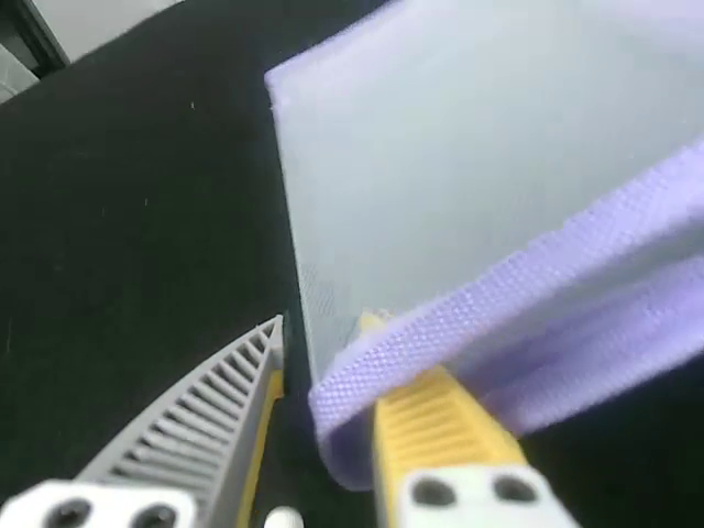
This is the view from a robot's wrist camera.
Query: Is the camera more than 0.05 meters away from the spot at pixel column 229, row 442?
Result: yes
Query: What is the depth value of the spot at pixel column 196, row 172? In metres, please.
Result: 0.266 meters
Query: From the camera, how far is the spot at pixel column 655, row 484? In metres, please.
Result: 0.143 meters
